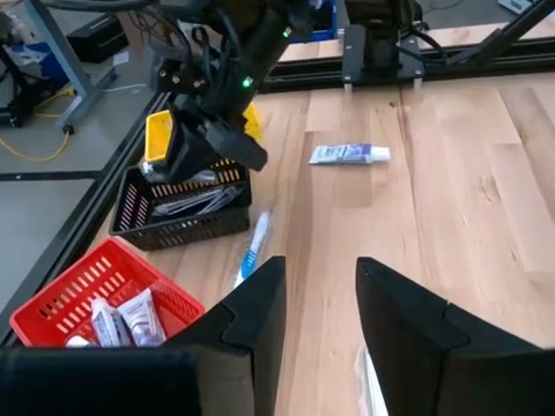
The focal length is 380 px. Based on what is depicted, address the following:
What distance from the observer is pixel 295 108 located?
595 mm

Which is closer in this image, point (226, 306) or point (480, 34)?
point (226, 306)

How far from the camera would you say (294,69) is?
0.65 metres

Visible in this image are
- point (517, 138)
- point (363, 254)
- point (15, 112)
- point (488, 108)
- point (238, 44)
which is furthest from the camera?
point (15, 112)

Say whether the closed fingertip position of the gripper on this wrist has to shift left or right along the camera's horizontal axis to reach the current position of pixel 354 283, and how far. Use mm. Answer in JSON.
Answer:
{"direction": "right", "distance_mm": 61}

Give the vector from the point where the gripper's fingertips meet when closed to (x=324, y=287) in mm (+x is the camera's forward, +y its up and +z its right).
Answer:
(255, -57, 33)

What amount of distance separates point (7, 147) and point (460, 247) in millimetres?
2862

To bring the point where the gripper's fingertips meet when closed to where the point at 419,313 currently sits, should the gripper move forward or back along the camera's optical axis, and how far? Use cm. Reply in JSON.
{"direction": "back", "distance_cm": 4.0}

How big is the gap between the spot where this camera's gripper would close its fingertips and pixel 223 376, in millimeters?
65

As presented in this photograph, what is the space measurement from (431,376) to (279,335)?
3.9cm

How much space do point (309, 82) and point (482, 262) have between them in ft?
1.31

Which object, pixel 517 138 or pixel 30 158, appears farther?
pixel 30 158

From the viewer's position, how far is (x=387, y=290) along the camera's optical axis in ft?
0.26

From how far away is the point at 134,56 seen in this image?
3.04m

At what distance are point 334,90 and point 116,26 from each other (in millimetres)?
3169

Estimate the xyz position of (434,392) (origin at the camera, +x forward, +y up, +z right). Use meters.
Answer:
(0.060, -0.030, 0.026)

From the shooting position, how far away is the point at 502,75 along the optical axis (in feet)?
1.81

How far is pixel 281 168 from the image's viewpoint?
50.0 cm

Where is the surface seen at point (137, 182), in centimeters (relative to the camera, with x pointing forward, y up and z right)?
(47.1, 3.2, -17.4)

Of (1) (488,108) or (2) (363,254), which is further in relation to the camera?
(1) (488,108)

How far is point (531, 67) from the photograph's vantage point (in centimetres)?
54.2

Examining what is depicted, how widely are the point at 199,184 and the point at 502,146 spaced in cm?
38.3

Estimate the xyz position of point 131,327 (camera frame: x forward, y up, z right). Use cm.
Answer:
(34.7, -11.1, -13.5)

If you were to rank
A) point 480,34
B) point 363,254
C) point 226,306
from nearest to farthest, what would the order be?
point 226,306
point 363,254
point 480,34

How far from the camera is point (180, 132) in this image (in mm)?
398

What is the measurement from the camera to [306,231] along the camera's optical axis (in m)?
0.42

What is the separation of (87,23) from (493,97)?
11.688 ft
